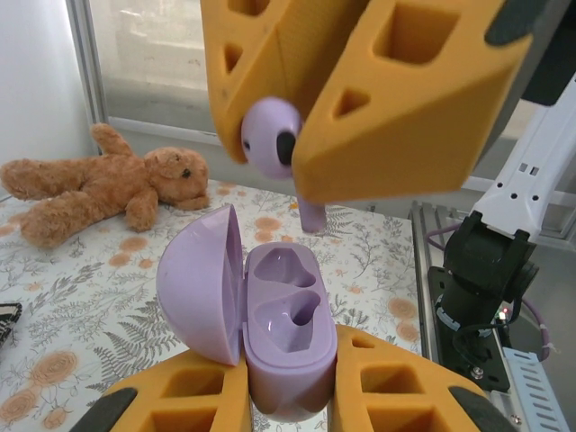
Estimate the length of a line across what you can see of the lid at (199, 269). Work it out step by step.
Physical span: about 3.0 cm
Edge pixels: (197, 352), (201, 217)
Span in the image = sqrt((201 - 197)^2 + (352 - 217)^2) = 135 px
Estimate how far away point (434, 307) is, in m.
0.465
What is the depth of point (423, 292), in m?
0.500
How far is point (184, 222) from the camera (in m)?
0.606
